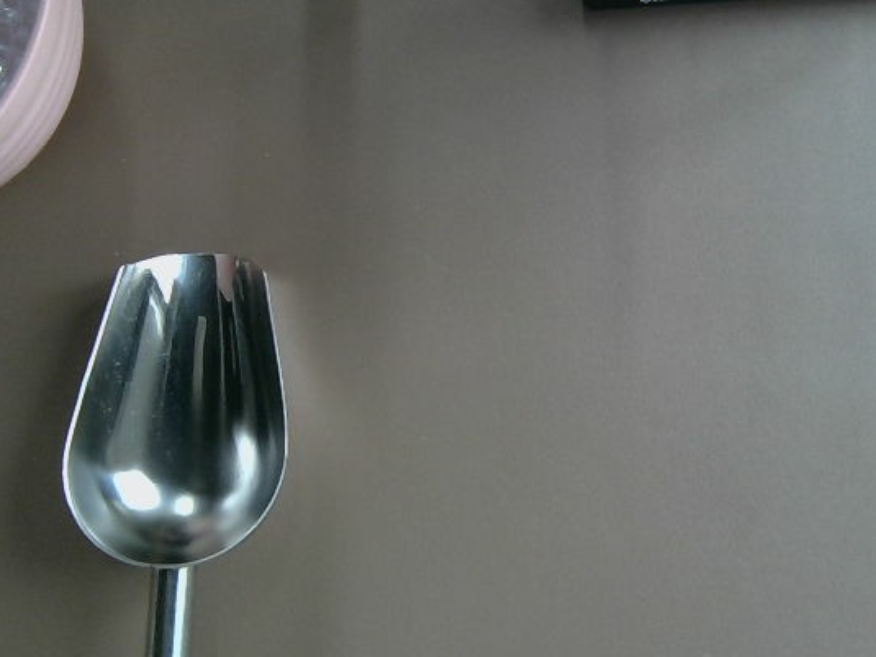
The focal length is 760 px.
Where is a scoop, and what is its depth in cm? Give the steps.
Pixel: (180, 436)
Edge pixels: (62, 469), (260, 521)
Apparent size = √((260 − 62)² + (521 − 469)²) = 205 px
Real size ≈ 9.1 cm
Depth = focal length × real size ÷ apparent size = 760 × 9.1 ÷ 205 = 33.7 cm
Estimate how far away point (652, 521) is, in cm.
37.4
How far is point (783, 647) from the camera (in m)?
0.37
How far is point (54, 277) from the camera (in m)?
0.38
